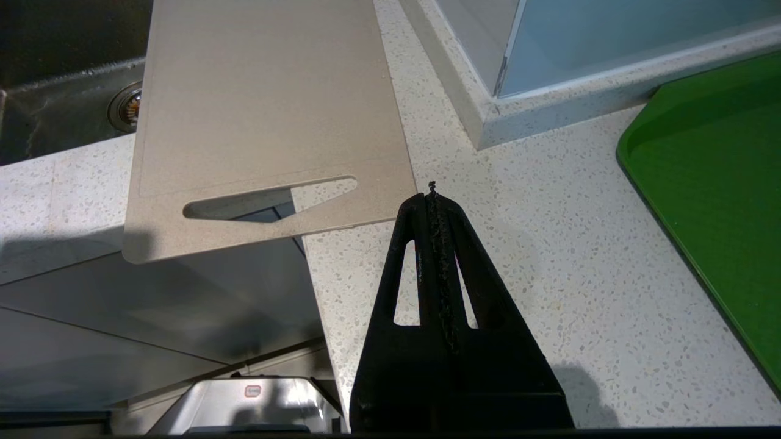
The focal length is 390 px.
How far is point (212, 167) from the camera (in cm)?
35.1
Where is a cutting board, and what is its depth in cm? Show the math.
Location: (269, 111)
Opposite edges: (136, 133), (392, 89)
Size in the image = √((392 − 136)² + (133 − 89)²) = 260 px
Physical size ≈ 24.6 cm
Distance from the camera = focal length × physical size / size in the image = 390 × 24.6 / 260 = 36.9 cm
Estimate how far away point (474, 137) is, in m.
0.340
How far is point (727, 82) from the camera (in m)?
0.340
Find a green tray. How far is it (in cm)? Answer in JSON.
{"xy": [700, 139], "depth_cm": 34.7}
